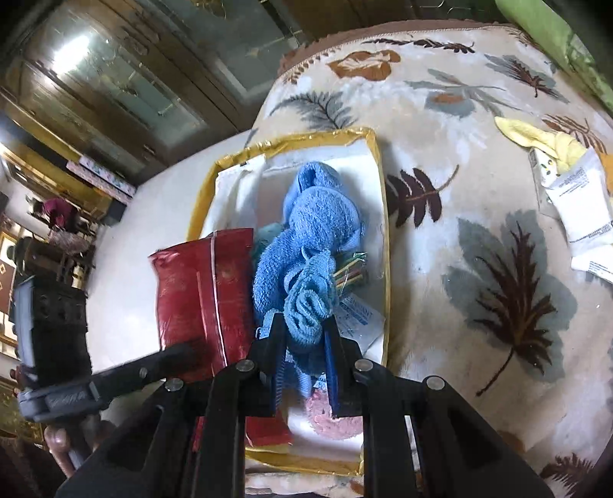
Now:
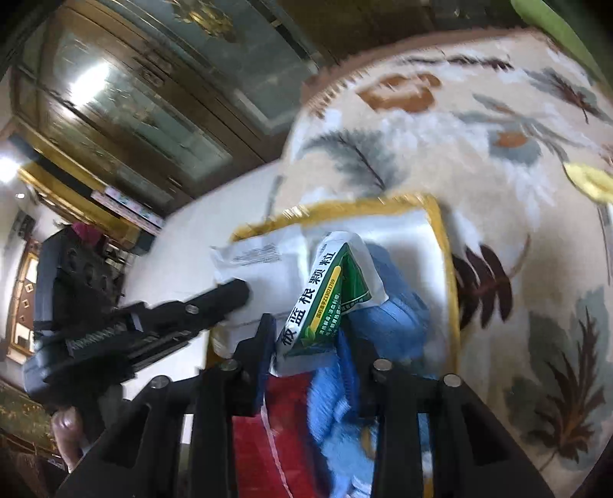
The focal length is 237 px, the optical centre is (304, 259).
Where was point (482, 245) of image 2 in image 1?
[414, 168]
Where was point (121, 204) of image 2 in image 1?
[94, 174]
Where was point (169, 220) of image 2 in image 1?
[141, 189]
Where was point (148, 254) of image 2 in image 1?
[118, 224]
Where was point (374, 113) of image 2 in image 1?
[339, 80]
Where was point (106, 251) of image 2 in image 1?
[77, 224]
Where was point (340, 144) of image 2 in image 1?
[307, 102]
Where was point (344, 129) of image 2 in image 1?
[312, 91]
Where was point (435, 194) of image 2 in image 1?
[377, 131]
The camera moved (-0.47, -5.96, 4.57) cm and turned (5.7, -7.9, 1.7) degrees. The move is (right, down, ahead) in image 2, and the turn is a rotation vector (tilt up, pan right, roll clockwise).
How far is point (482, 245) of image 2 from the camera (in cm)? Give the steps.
Same point in image 1: (414, 168)
Lens distortion: too large to triangulate
Estimated depth ≈ 14.2 cm
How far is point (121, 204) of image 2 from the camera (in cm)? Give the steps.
Same point in image 1: (94, 174)
Lens distortion: too large to triangulate
Estimated depth ≈ 177.6 cm
